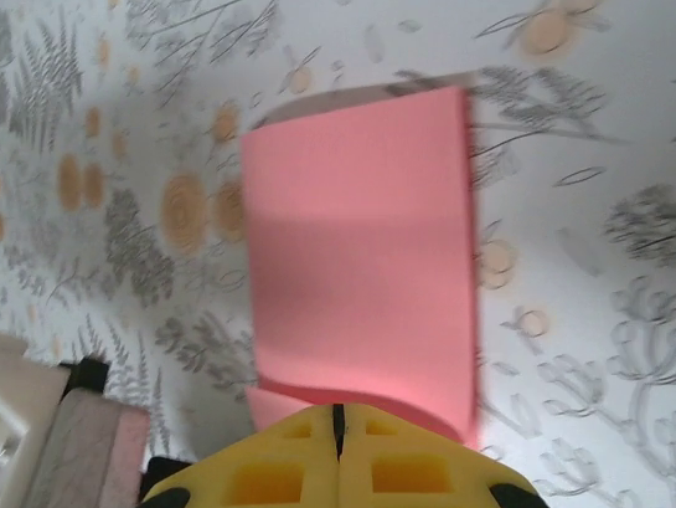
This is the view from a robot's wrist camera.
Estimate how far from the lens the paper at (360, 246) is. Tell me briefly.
Somewhere near 16.4 cm.
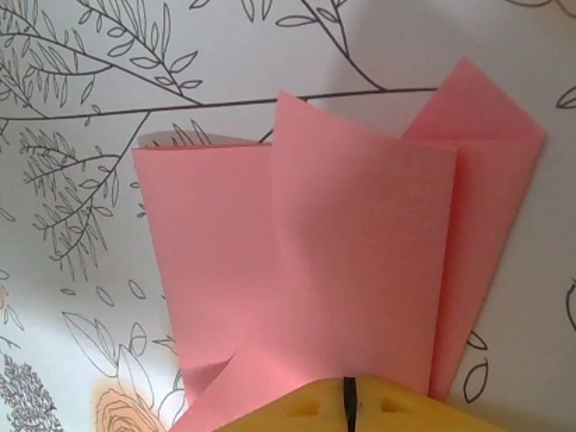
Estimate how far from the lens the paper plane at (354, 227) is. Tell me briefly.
Somewhere near 8.4 cm.
